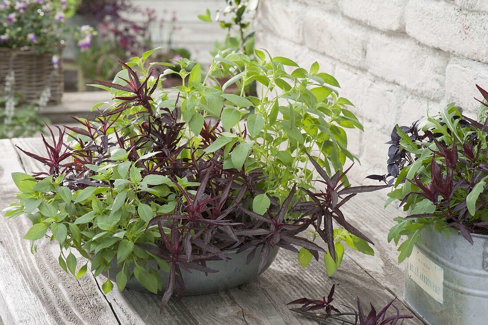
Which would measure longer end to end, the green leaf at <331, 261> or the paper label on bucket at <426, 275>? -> paper label on bucket
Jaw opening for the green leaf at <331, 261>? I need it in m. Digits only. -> 0.03
